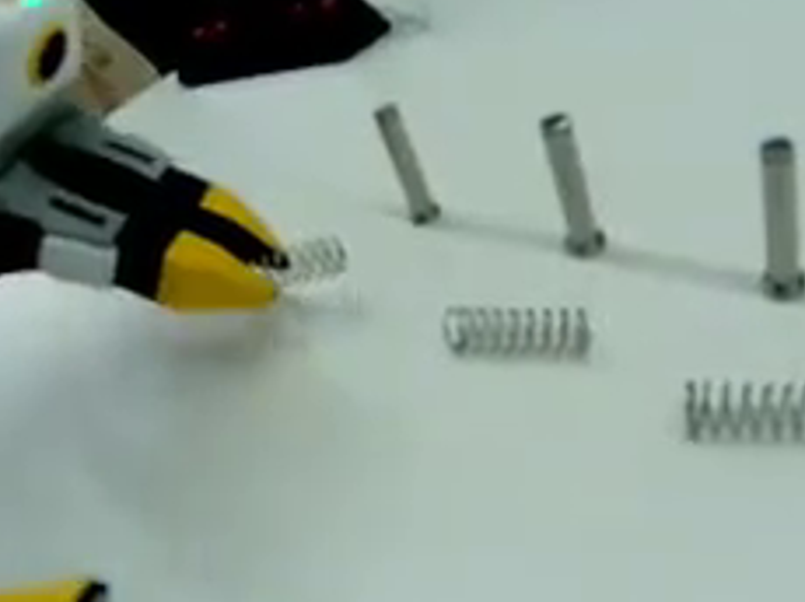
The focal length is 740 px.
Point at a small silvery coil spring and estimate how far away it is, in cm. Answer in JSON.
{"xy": [481, 330], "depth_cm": 26.3}
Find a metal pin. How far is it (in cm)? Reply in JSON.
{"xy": [582, 236], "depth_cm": 28.7}
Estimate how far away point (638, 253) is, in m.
0.281
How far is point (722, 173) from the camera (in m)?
0.307
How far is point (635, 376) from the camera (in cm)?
23.1
